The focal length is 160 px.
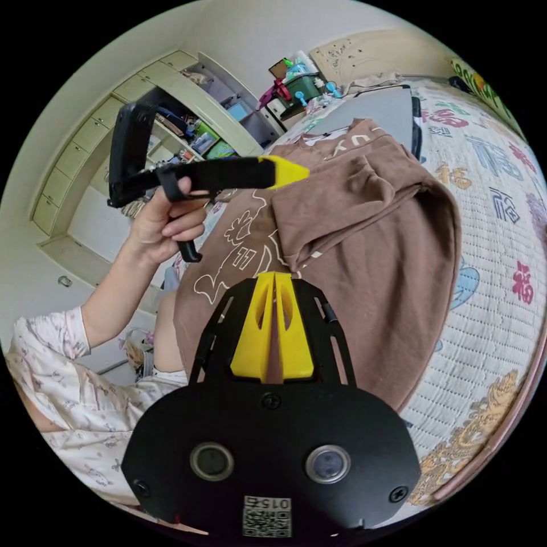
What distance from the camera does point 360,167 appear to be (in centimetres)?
23.9

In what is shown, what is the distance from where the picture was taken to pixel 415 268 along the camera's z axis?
13.7 cm

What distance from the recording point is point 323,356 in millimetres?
64

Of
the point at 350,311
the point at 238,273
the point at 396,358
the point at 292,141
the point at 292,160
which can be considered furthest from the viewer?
the point at 292,141

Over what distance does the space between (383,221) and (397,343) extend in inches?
6.03

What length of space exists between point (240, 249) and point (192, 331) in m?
0.238

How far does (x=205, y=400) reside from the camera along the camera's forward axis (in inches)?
1.72

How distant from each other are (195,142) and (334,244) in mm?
3080

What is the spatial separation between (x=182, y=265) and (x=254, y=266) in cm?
56.1

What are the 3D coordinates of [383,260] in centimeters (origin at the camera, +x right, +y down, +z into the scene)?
(13.5, -2.3, 16.8)

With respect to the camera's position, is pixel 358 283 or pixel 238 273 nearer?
pixel 358 283

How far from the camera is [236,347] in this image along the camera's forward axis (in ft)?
0.228

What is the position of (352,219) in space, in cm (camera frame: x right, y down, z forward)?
(12.0, -8.9, 21.2)

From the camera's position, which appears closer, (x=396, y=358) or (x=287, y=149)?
(x=396, y=358)

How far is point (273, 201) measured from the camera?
1.288ft

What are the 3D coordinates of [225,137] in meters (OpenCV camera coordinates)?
(-0.759, -2.383, 2.045)

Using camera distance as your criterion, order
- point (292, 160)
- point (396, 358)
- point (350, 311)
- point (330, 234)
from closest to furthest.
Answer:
point (396, 358) < point (350, 311) < point (330, 234) < point (292, 160)

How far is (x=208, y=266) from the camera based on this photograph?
18.25 inches

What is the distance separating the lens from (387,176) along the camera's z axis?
0.188 metres

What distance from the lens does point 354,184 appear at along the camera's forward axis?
238 mm

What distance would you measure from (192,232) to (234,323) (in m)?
0.157

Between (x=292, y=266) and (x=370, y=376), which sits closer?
(x=370, y=376)

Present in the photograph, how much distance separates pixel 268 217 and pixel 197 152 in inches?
110.93
